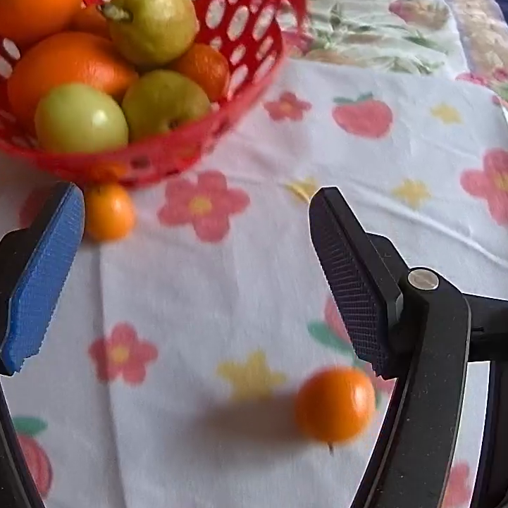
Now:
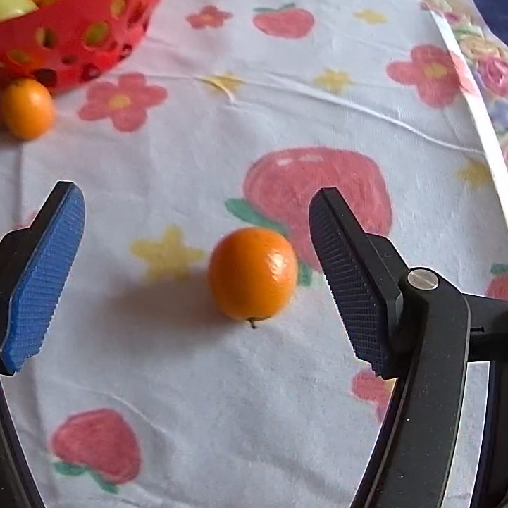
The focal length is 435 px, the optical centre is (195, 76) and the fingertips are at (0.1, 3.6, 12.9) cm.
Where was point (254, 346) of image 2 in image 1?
[327, 460]
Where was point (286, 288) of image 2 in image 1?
[365, 418]
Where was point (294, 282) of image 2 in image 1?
[372, 411]
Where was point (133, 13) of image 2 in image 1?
[223, 125]
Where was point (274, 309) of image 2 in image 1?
[352, 434]
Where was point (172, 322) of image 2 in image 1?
[254, 439]
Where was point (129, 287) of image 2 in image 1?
[215, 406]
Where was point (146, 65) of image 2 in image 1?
[225, 162]
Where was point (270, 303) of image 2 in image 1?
[349, 429]
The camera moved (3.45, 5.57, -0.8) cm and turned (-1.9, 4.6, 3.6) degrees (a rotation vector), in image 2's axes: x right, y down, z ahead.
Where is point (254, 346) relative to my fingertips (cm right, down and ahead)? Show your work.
Same point in image 1: (327, 460)
Lens distortion: too large to triangulate
Estimated depth ≈ 14.8 cm
Right of the camera ≈ 2.3 cm
Down from the camera ≈ 10.7 cm
From the fingertips = (right, down, depth) − fingertips = (2.3, 10.7, 14.8) − (0.1, 3.6, 12.9) = (2.2, 7.1, 1.9) cm
Between the fingers? no
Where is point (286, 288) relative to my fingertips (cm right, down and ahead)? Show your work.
Same point in image 1: (365, 418)
Lens distortion: too large to triangulate
Estimated depth ≈ 14.4 cm
Right of the camera ≈ 3.3 cm
Down from the camera ≈ 7.8 cm
From the fingertips = (right, down, depth) − fingertips = (3.3, 7.8, 14.4) − (0.1, 3.6, 12.9) = (3.2, 4.2, 1.5) cm
Between the fingers? no
